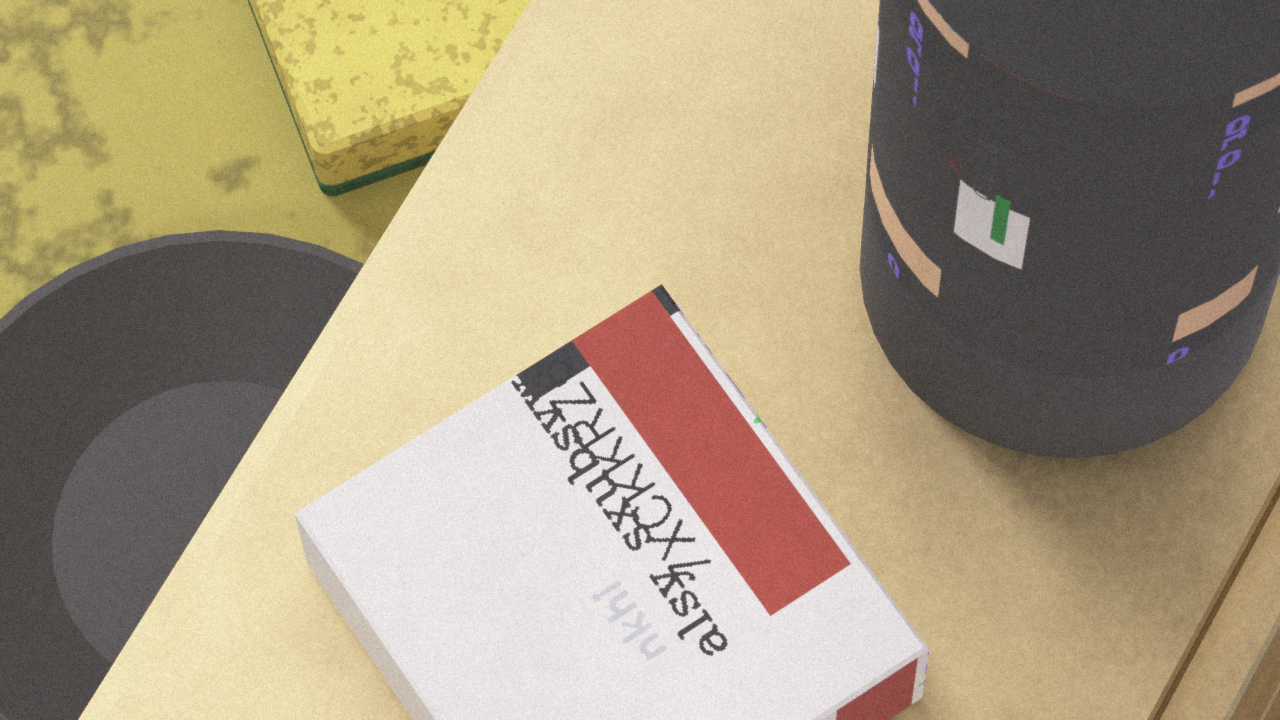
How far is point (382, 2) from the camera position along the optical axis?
1.16 meters

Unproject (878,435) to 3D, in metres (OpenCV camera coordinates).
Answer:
(0.043, 0.014, 0.812)

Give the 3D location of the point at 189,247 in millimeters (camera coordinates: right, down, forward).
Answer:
(-116, -29, 1143)

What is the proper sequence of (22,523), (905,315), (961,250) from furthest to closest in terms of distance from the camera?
1. (22,523)
2. (905,315)
3. (961,250)

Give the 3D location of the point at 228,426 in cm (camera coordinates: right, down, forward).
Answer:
(-10.6, 1.7, 114.7)

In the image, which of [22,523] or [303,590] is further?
[22,523]

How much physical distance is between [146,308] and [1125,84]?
1.718 ft

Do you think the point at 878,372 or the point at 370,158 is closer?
the point at 878,372

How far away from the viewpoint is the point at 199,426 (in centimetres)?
114.7

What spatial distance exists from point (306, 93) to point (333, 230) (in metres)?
0.04

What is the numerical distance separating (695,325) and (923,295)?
62mm

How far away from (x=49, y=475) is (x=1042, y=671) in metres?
0.41

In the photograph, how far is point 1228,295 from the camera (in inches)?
29.79

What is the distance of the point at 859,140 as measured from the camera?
834 millimetres

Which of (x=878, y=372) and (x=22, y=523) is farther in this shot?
(x=22, y=523)

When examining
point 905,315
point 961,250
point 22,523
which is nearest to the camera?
point 961,250

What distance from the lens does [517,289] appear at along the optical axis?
2.701ft

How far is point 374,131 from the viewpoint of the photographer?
1.15 metres

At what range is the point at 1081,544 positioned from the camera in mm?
803

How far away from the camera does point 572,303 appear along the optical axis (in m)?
0.82

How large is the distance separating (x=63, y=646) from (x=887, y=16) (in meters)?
0.47

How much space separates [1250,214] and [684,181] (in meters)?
0.14

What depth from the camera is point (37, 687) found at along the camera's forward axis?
3.639 ft
